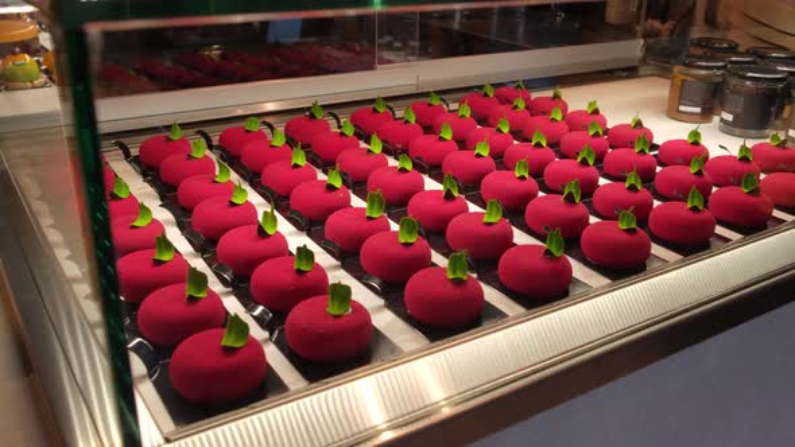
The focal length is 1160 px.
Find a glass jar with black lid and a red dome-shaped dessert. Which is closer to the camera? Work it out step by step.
Glass jar with black lid: at (695, 89), depth ≈ 144.6 cm
Red dome-shaped dessert: at (329, 327), depth ≈ 90.0 cm
Compare the depths: 90.0 < 144.6
Closer: red dome-shaped dessert
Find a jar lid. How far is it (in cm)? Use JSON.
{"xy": [714, 43], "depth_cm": 159.3}
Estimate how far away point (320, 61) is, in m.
1.339
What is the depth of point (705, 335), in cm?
101.0
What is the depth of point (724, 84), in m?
1.455
